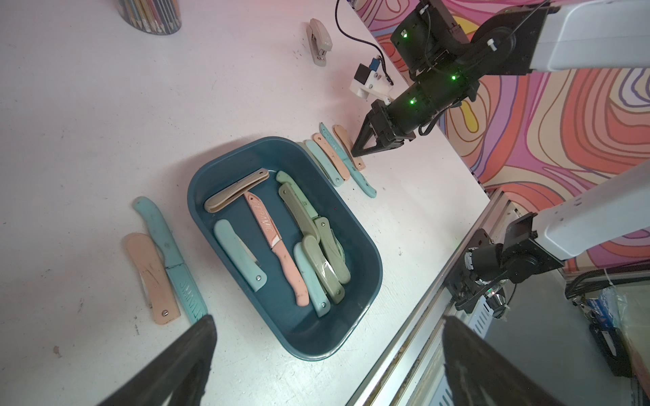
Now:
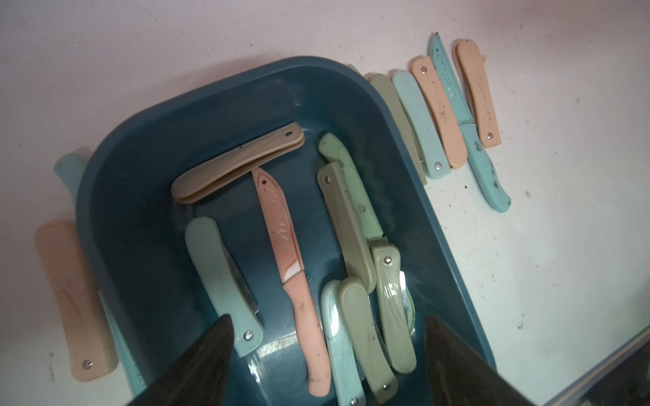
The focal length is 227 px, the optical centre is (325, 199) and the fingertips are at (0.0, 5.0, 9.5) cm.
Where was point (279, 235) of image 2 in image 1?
[264, 223]
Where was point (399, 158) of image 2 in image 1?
[320, 176]
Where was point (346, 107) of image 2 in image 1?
[287, 156]
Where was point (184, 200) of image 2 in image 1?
[212, 210]
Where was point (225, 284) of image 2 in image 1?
[240, 252]
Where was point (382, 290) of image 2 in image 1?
[324, 241]
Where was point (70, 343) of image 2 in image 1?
[152, 303]
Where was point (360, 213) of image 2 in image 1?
[304, 205]
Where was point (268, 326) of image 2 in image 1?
[267, 274]
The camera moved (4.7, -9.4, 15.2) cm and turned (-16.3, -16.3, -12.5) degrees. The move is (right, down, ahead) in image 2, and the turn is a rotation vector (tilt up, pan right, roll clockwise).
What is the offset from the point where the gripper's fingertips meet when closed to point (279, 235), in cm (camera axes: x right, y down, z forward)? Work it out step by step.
Match in image 1: (264, 223)
Lens distortion: small
Corrected for the turn = (264, 223) rotated by (16.3, 16.3, 12.5) degrees = (333, 152)
Shift in y = 152 - 235 = -83 px
Pixels from centre = 152 - 199 = -47 px
Depth = (focal length * move down - pixels from centre * move ahead) / shift = (227 * (-9.4) - (-47) * 15.2) / (-83) = (-2133.8 - (-714.4)) / (-83) = -1419.4 / (-83) = 17.1 cm
Right of the camera ~ -3.4 cm
Down from the camera ~ 2.5 cm
From the fingertips = (right, down, depth) - fingertips = (-3.4, 2.5, 17.1) - (0.0, 5.0, 9.5) = (-3.4, -2.5, 7.6) cm
Is that point where the fingertips would close? no
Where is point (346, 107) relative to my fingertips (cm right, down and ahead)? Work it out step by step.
Match in image 1: (287, 156)
Lens distortion: small
Corrected for the turn = (287, 156) rotated by (16.3, 16.3, 12.5) degrees = (370, 83)
Shift in x = 370 - 346 = 24 px
Pixels from centre = 370 - 325 = 45 px
Depth = (focal length * move right - pixels from centre * move ahead) / shift = (227 * 4.7 - 45 * 15.2) / 24 = (1066.9 - 684) / 24 = 382.9 / 24 = 16.0 cm
Right of the camera ~ 1.5 cm
Down from the camera ~ -6.1 cm
From the fingertips = (right, down, depth) - fingertips = (1.5, -6.1, 16.0) - (0.0, 5.0, 9.5) = (1.5, -11.1, 6.5) cm
Is that point where the fingertips would close? no
